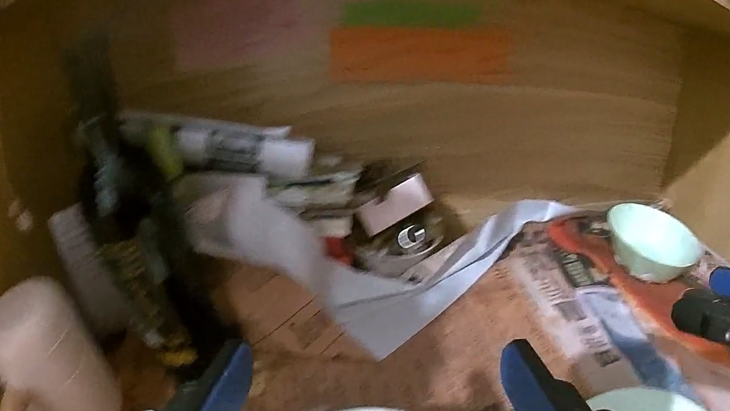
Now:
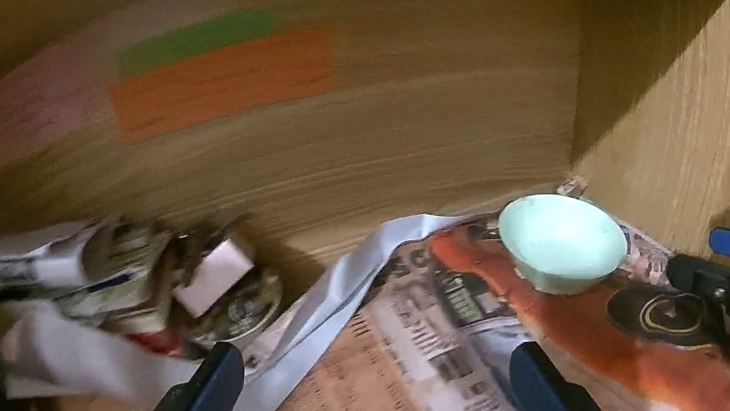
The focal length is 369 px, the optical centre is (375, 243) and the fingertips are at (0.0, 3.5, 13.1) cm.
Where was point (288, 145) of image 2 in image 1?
[464, 118]
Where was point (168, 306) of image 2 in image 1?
[352, 219]
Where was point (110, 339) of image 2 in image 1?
[303, 230]
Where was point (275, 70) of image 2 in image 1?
[465, 56]
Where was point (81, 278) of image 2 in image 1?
[304, 167]
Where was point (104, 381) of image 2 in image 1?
[288, 264]
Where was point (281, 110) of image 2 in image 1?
[464, 89]
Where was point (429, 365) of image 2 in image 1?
[553, 308]
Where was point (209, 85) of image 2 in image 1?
[414, 53]
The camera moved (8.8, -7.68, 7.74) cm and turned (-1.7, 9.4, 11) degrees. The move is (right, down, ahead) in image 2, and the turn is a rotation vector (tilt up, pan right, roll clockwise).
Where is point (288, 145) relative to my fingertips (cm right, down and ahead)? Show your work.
Match in image 1: (464, 118)
Lens distortion: too large to triangulate
Depth by eye ≈ 32.9 cm
Right of the camera ≈ -8.1 cm
Down from the camera ≈ -9.1 cm
From the fingertips = (right, down, depth) - fingertips = (-8.1, -9.1, 32.9) - (0.0, 3.5, 13.1) = (-8.1, -12.6, 19.8) cm
Would the fingertips close on that exact spot? no
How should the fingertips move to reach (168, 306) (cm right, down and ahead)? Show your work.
Match in image 1: (352, 219)
Lens distortion: too large to triangulate
Depth by eye ≈ 26.8 cm
Right of the camera ≈ -17.1 cm
Down from the camera ≈ 5.2 cm
From the fingertips = (right, down, depth) - fingertips = (-17.1, 5.2, 26.8) - (0.0, 3.5, 13.1) = (-17.1, 1.7, 13.7) cm
Would the fingertips close on that exact spot? no
